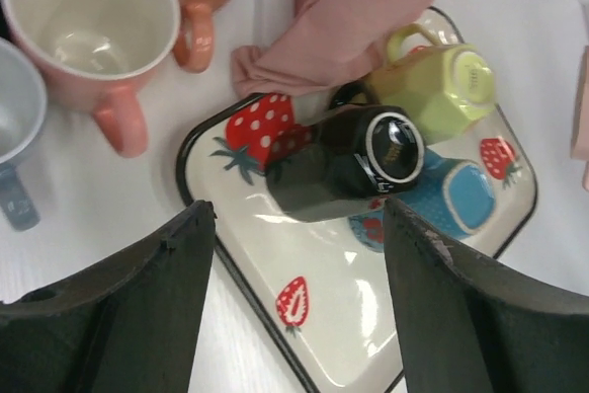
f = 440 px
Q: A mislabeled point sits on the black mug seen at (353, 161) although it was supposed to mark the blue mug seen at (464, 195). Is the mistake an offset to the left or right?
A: left
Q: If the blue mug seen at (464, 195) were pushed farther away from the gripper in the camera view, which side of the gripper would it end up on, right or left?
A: right
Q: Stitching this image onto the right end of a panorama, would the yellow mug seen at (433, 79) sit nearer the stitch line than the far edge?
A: no
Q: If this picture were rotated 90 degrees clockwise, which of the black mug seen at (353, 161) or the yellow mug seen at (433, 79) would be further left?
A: the black mug
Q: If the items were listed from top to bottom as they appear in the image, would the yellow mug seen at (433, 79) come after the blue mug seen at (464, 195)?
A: no
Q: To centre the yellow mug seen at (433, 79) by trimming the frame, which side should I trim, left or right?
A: left
